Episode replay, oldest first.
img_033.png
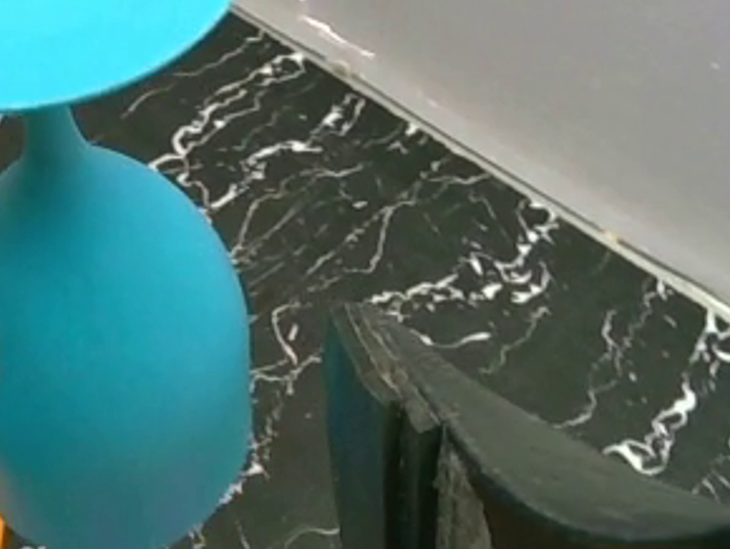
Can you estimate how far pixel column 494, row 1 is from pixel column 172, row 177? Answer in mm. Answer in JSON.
{"value_mm": 238}

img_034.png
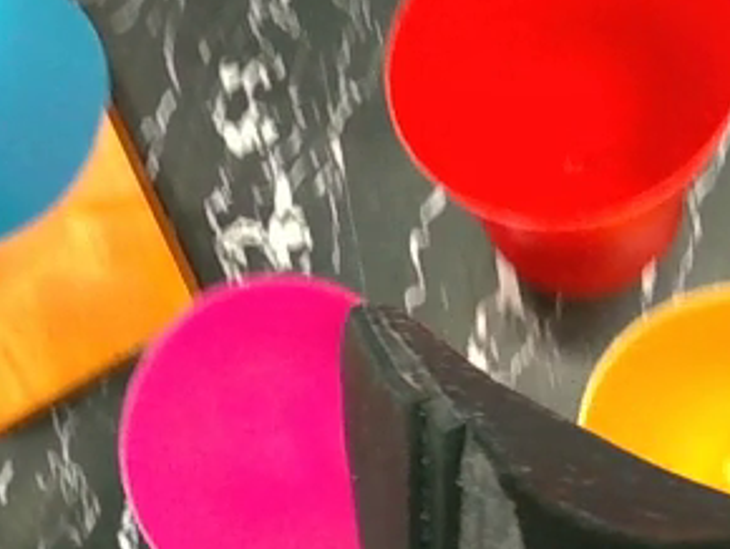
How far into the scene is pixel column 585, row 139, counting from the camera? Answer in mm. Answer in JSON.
{"value_mm": 352}

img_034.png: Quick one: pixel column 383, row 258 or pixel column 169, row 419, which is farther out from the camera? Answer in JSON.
{"value": "pixel column 383, row 258"}

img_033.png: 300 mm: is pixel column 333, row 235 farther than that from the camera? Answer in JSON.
{"value": true}

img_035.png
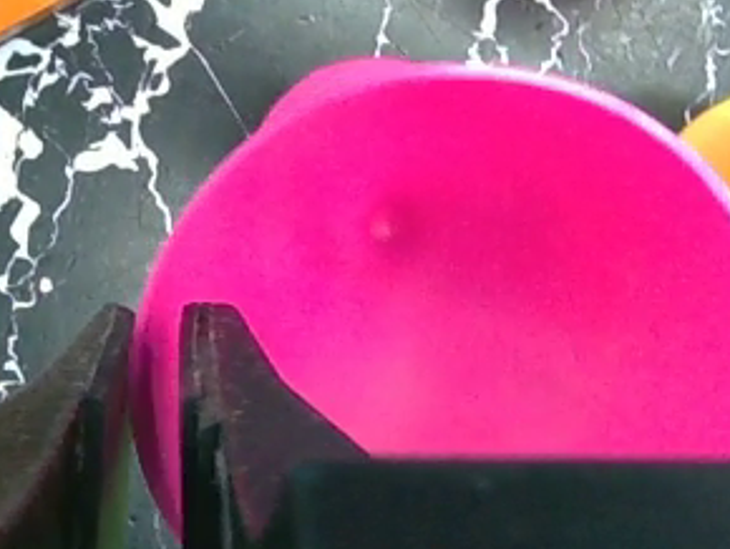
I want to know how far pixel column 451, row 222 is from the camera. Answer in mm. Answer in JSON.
{"value_mm": 170}

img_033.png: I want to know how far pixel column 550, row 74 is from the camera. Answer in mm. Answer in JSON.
{"value_mm": 659}

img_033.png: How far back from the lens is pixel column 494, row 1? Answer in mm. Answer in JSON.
{"value_mm": 651}

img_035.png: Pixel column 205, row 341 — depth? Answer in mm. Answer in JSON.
{"value_mm": 121}

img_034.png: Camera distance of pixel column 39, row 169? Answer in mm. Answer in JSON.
{"value_mm": 241}

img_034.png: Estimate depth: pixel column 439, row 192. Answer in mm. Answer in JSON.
{"value_mm": 418}

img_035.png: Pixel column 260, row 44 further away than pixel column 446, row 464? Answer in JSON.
{"value": true}

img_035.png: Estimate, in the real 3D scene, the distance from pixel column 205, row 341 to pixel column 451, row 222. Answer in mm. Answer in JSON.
{"value_mm": 62}

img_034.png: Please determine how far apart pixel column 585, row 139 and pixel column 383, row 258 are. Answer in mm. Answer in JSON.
{"value_mm": 103}

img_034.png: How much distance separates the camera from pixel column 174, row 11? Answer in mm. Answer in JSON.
{"value_mm": 464}

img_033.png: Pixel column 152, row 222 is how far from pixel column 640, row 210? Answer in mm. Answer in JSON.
{"value_mm": 516}

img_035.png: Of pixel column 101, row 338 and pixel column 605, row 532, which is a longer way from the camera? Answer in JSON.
{"value": "pixel column 101, row 338"}

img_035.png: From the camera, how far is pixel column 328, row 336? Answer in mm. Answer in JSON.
{"value_mm": 178}

